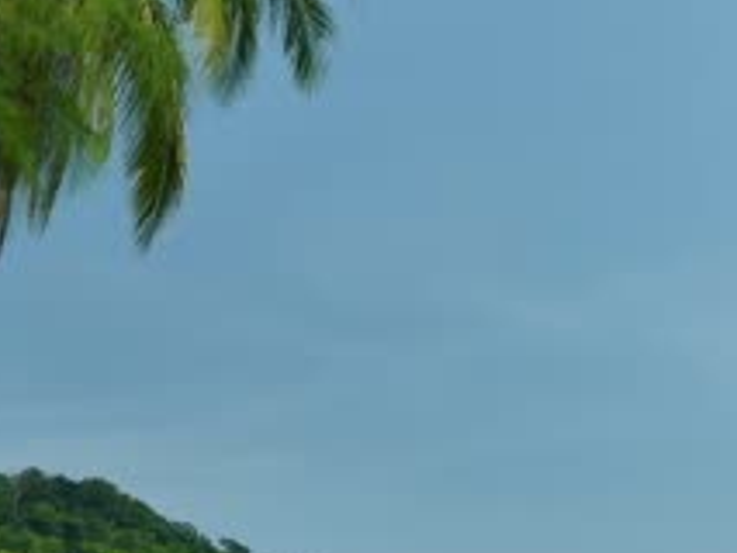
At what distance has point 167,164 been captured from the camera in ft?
39.1

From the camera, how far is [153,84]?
7071 mm

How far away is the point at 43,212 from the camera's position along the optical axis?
30.3 feet

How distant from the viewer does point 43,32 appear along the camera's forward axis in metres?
5.29

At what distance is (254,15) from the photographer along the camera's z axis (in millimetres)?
12617

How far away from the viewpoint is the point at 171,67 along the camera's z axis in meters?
6.76

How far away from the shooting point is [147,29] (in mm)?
6220

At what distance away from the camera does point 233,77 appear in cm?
1246
